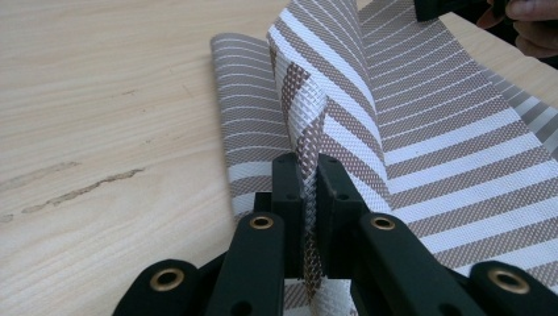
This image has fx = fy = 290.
[INFO] the spot at pixel (266, 104) distance to camera: 24.3cm
[INFO] the spot at pixel (402, 237)–the spot at pixel (488, 75) distance: 43.2cm
[INFO] farther one between the spot at pixel (488, 75) and the spot at pixel (150, 54): The spot at pixel (488, 75)
[INFO] the spot at pixel (71, 107) distance to camera: 21.7cm
[INFO] range to the spot at pixel (437, 41): 27.1cm
